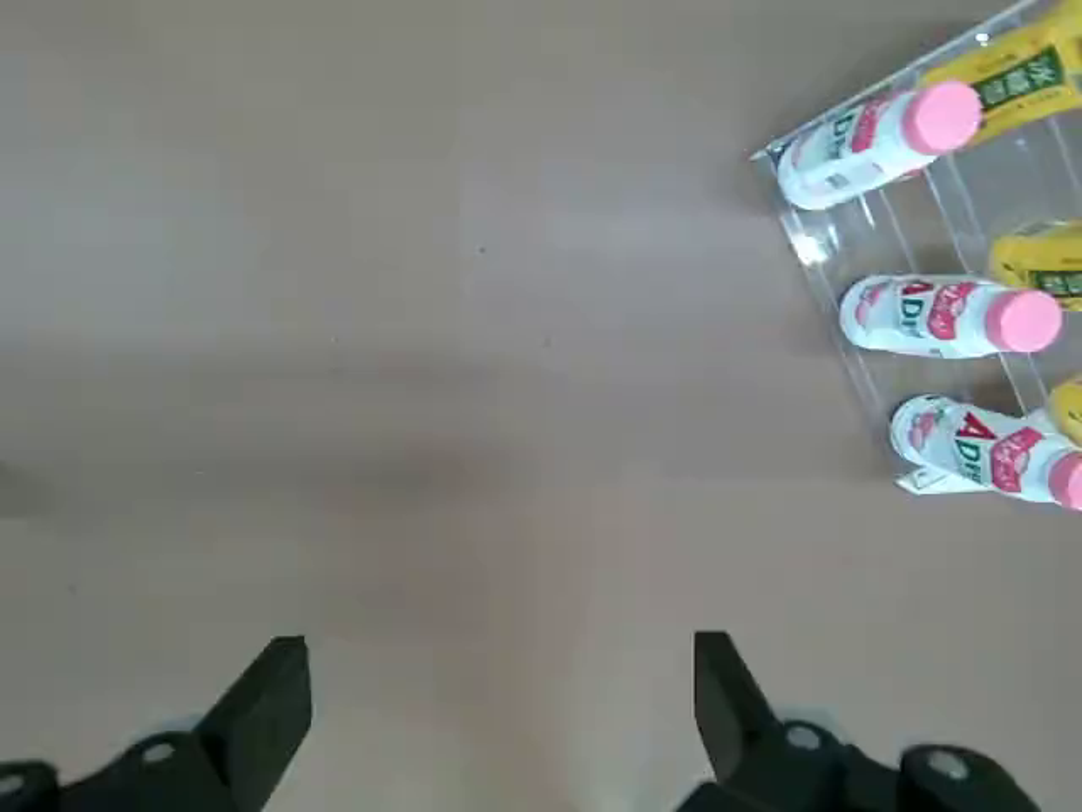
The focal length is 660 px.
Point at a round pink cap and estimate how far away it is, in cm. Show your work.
Pixel: (940, 119)
Edges: (929, 89), (955, 147)
Apparent size = sqrt((955 - 929)**2 + (147 - 89)**2) = 64 px
Real size ~ 3.8 cm
Depth = focal length * real size / apparent size = 660 * 3.8 / 64 = 39.2 cm
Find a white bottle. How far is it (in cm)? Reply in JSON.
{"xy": [888, 136], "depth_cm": 41.5}
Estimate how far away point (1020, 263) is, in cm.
46.7
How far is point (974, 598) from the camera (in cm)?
65.9
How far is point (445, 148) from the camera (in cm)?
57.1
